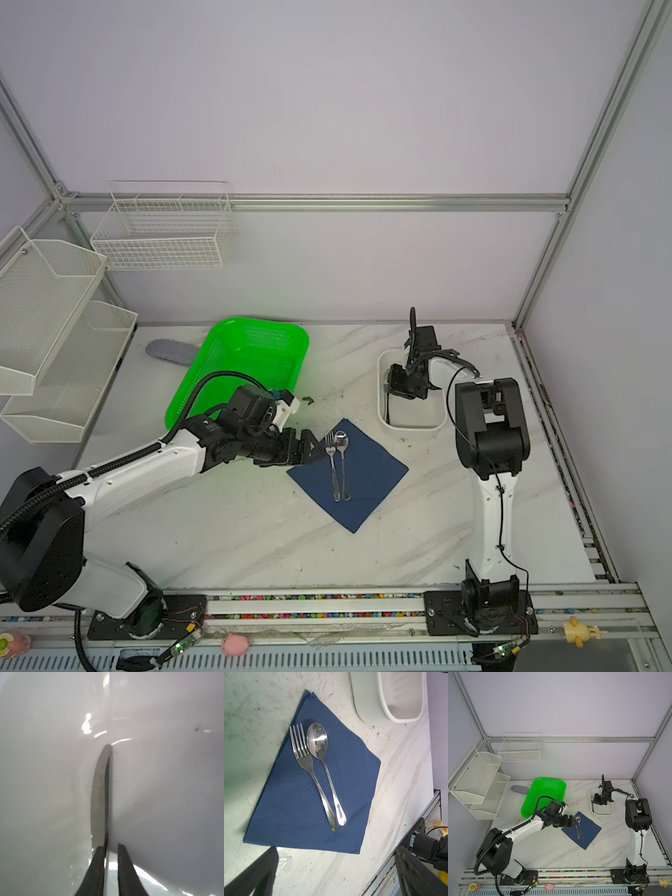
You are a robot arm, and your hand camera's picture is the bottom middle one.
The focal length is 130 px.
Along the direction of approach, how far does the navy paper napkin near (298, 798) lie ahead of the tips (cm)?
9.0 cm
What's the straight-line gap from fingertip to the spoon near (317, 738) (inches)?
5.7 in
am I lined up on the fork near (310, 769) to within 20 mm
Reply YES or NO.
NO
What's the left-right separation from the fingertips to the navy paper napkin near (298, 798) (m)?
Left by 0.055 m
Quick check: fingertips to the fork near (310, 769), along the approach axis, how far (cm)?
11.4 cm
